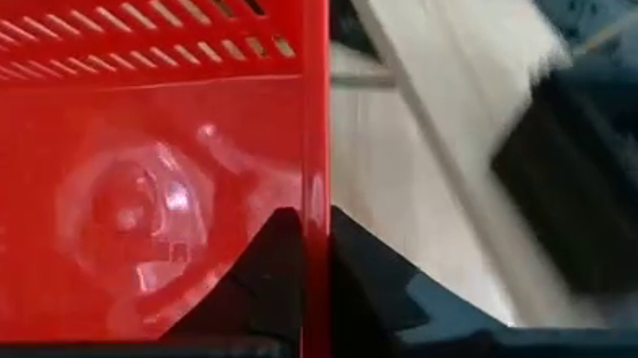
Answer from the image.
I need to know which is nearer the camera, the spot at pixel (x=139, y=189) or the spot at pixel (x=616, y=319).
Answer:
The spot at pixel (x=139, y=189)
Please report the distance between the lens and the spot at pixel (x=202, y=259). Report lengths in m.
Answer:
0.16 meters
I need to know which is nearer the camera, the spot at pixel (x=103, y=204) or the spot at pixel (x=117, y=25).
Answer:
The spot at pixel (x=117, y=25)
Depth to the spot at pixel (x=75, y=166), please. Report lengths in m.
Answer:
0.17 meters
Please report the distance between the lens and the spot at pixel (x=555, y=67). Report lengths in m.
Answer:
0.26 meters
